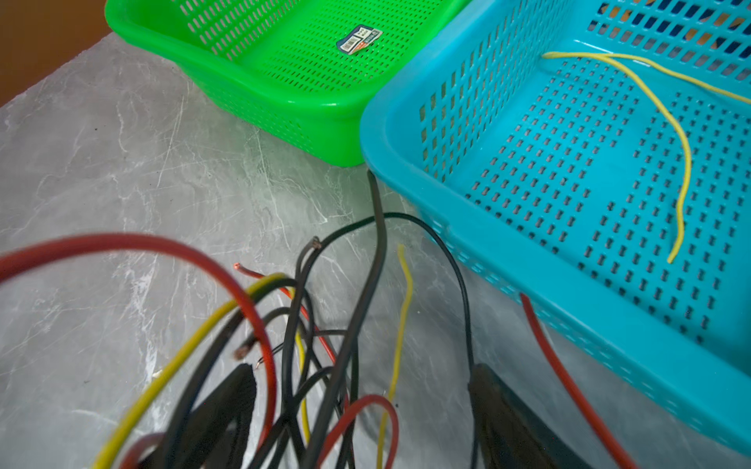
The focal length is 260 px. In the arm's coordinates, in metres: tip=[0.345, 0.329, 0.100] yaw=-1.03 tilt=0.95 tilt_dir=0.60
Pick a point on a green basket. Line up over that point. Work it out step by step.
Green basket: pixel (256, 52)
Where the gripper would land: (378, 379)
Offset right in the image ~ -0.143 m
Offset up in the image ~ 0.324 m
Image right, in the arm's axes = (cos(yaw), sin(yaw)) = (cos(-1.03), sin(-1.03)) = (0.515, -0.857)
Image up, in the arm's axes = (-sin(yaw), cos(yaw)) = (0.857, 0.515)
Move = offset right * image right + offset up * image up = -0.143 * (0.515, -0.857) + 0.324 * (0.857, 0.515) = (0.204, 0.289) m
Target = tip + move = (0.345, 0.329) + (0.204, 0.289) = (0.549, 0.618) m
Distance to move = sqrt(0.204**2 + 0.289**2) = 0.354 m
Already lined up (within 0.02 m)? 0.354 >= 0.02, so no
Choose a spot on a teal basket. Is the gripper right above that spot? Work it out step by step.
Teal basket: pixel (530, 152)
Where the gripper would land: (378, 379)
Offset right in the image ~ 0.136 m
Offset up in the image ~ 0.167 m
Image right, in the arm's axes = (cos(yaw), sin(yaw)) = (cos(-1.03), sin(-1.03)) = (0.515, -0.857)
Image up, in the arm's axes = (-sin(yaw), cos(yaw)) = (0.857, 0.515)
Move = offset right * image right + offset up * image up = 0.136 * (0.515, -0.857) + 0.167 * (0.857, 0.515) = (0.213, -0.031) m
Target = tip + move = (0.345, 0.329) + (0.213, -0.031) = (0.558, 0.298) m
Distance to move = sqrt(0.213**2 + (-0.031)**2) = 0.215 m
Lined up (within 0.02 m)? 0.215 >= 0.02, so no
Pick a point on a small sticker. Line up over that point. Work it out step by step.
Small sticker: pixel (363, 34)
Where the gripper would land: (378, 379)
Offset right in the image ~ -0.013 m
Offset up in the image ~ 0.345 m
Image right, in the arm's axes = (cos(yaw), sin(yaw)) = (cos(-1.03), sin(-1.03)) = (0.515, -0.857)
Image up, in the arm's axes = (-sin(yaw), cos(yaw)) = (0.857, 0.515)
Move = offset right * image right + offset up * image up = -0.013 * (0.515, -0.857) + 0.345 * (0.857, 0.515) = (0.289, 0.189) m
Target = tip + move = (0.345, 0.329) + (0.289, 0.189) = (0.634, 0.518) m
Distance to move = sqrt(0.289**2 + 0.189**2) = 0.345 m
Already lined up (within 0.02 m)? 0.345 >= 0.02, so no
